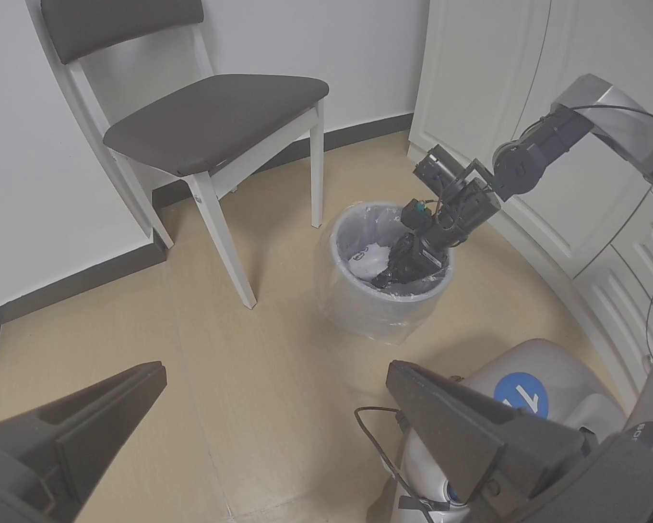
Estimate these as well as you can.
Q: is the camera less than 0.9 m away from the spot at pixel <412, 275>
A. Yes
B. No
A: A. Yes
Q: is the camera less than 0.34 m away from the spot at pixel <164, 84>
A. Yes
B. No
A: B. No
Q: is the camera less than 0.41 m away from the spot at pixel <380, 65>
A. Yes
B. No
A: B. No
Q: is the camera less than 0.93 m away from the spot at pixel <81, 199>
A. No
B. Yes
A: B. Yes
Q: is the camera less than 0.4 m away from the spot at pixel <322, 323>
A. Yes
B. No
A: B. No
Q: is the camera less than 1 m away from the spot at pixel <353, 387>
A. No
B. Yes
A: B. Yes
